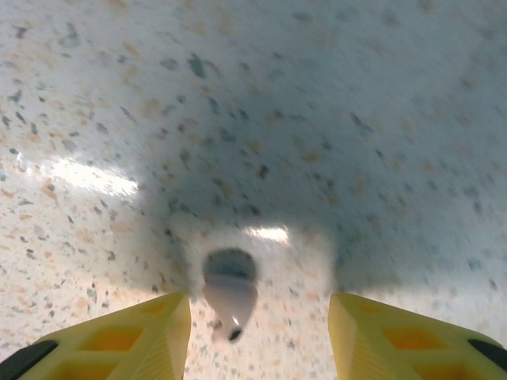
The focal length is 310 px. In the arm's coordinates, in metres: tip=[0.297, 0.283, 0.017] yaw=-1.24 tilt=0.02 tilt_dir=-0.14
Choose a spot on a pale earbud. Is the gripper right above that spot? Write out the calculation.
Pale earbud: at (230, 294)
Going straight down, the gripper lands at: (259, 303)
Offset right in the image: about -0.008 m
Offset up in the image: about 0.004 m
Image right, in the arm's axes = (cos(yaw), sin(yaw)) = (cos(-1.24), sin(-1.24)) = (0.325, -0.946)
Image up, in the arm's axes = (-sin(yaw), cos(yaw)) = (0.946, 0.325)
Move = offset right * image right + offset up * image up = -0.008 * (0.325, -0.946) + 0.004 * (0.946, 0.325) = (0.001, 0.009) m
Goal = tip + move = (0.297, 0.283) + (0.001, 0.009) = (0.298, 0.292) m
Distance to move = sqrt(0.001^2 + 0.009^2) = 0.009 m
Lined up (within 0.02 m)? 0.009 < 0.02, so yes
